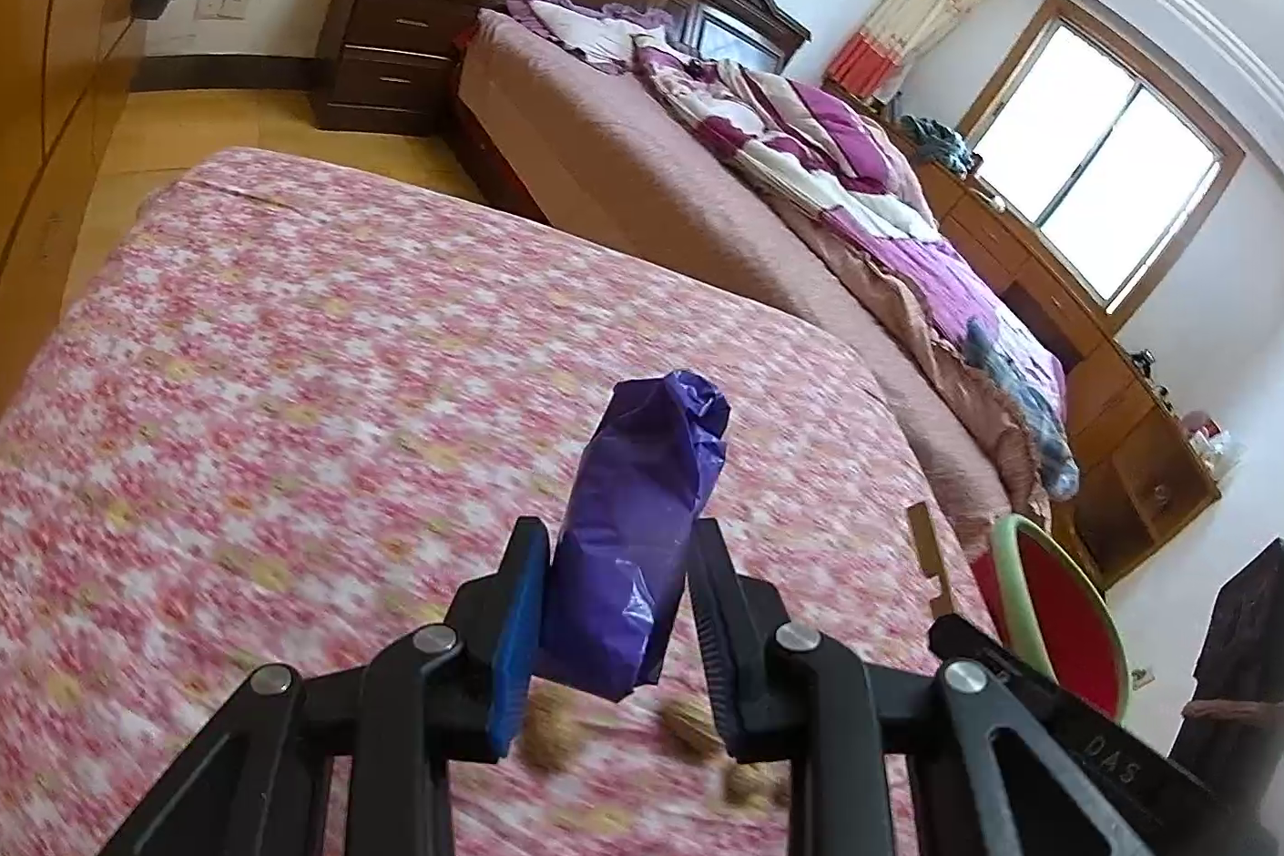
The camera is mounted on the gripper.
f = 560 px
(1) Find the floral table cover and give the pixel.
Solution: (286, 426)
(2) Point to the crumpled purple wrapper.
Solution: (641, 517)
